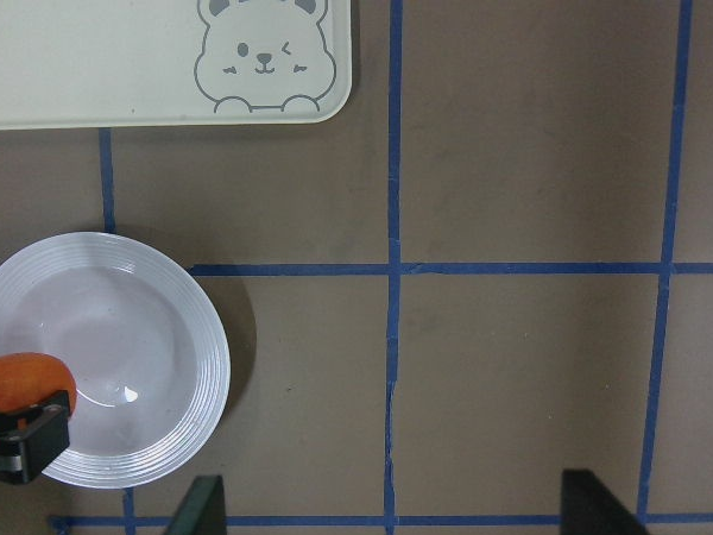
L/R of the round plate at (99,302) w.r.t. gripper: Left.
sideways alignment to the orange at (8,383): Left by 25.1 cm.
Tool tip up/down in camera frame to the round plate at (99,302): Up.
depth to the orange at (8,383): 38.4 cm.
